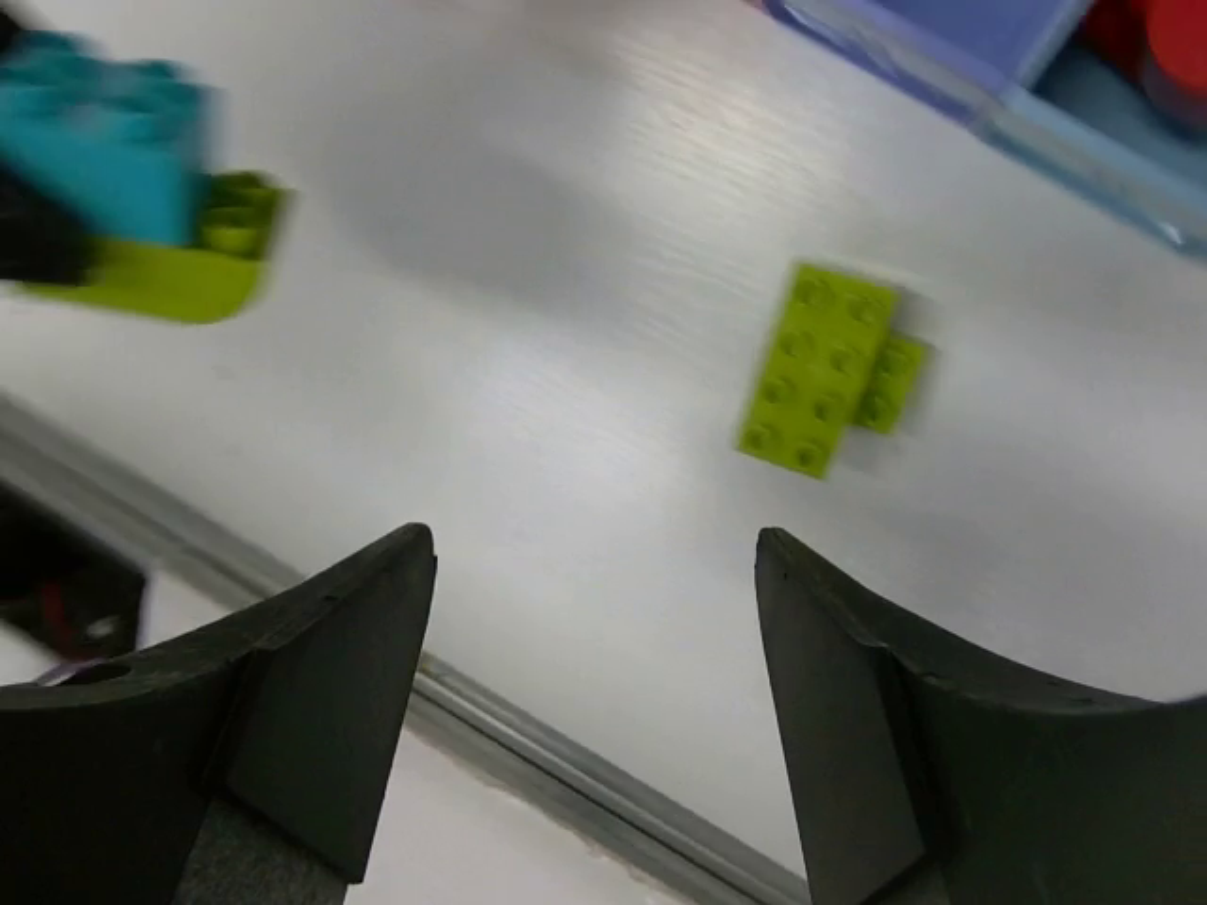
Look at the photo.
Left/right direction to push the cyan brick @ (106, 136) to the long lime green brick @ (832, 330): right.
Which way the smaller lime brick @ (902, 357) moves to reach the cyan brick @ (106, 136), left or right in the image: left.
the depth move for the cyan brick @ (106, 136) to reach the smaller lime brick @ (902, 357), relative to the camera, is farther
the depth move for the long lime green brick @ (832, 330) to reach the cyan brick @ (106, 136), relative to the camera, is closer
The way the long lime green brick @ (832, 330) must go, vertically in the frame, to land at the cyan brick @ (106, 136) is up.
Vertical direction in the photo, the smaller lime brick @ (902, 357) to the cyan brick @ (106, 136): up.
